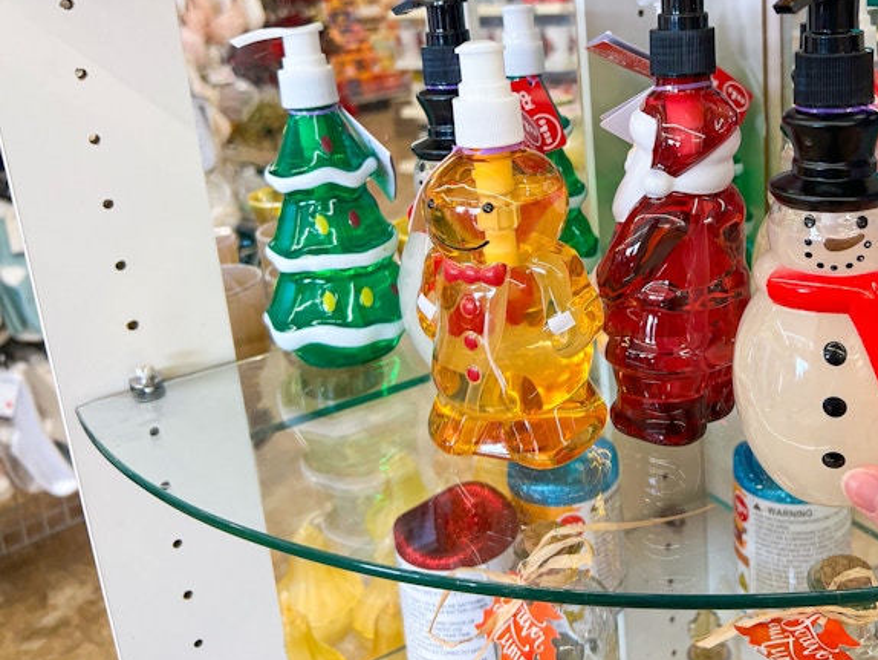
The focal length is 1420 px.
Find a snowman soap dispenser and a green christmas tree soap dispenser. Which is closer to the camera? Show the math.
Snowman soap dispenser: at (835, 277), depth ≈ 55.1 cm
Green christmas tree soap dispenser: at (328, 219), depth ≈ 71.1 cm
Comparison: 55.1 < 71.1
Closer to the camera: snowman soap dispenser
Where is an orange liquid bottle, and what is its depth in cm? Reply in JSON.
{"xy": [507, 287], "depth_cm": 61.7}
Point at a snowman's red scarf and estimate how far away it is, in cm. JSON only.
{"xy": [866, 322], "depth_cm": 54.9}
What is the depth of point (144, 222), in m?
0.702
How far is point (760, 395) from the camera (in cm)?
56.8
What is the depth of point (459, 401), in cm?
63.0
